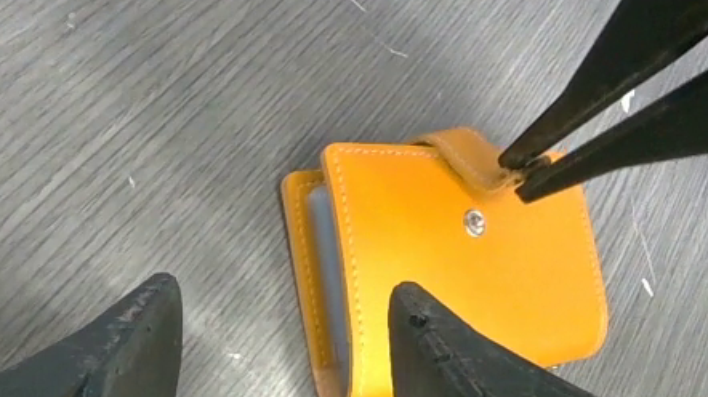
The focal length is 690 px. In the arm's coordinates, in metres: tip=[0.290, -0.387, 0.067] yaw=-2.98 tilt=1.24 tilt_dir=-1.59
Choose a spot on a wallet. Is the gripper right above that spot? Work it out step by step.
Wallet: pixel (406, 213)
Where the gripper would land: (203, 325)
Gap right in the image ≈ 0.053 m
Gap up in the image ≈ 0.034 m
Image right, in the arm's axes = (cos(yaw), sin(yaw)) = (cos(-2.98), sin(-2.98)) = (-0.987, -0.161)
Image up, in the arm's axes = (-sin(yaw), cos(yaw)) = (0.161, -0.987)
Move = gap right × image right + gap up × image up = 0.053 × (-0.987, -0.161) + 0.034 × (0.161, -0.987) = (-0.047, -0.042) m
Goal = tip + move = (0.290, -0.387) + (-0.047, -0.042) = (0.243, -0.429) m
Distance to move = √((-0.047)² + (-0.042)²) = 0.063 m
Lined up (within 0.02 m)? 0.063 ≥ 0.02, so no
